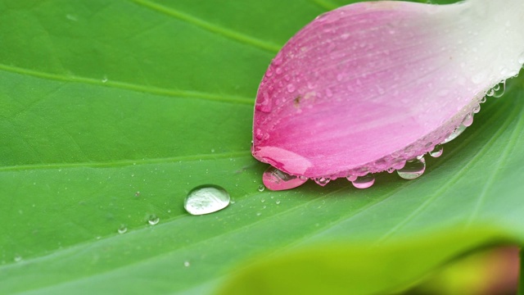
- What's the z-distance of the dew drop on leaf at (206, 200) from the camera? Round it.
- 22 centimetres
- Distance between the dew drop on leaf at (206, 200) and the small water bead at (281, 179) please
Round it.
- 2 centimetres
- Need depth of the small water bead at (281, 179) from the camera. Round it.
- 22 centimetres
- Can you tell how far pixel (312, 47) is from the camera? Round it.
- 21 centimetres
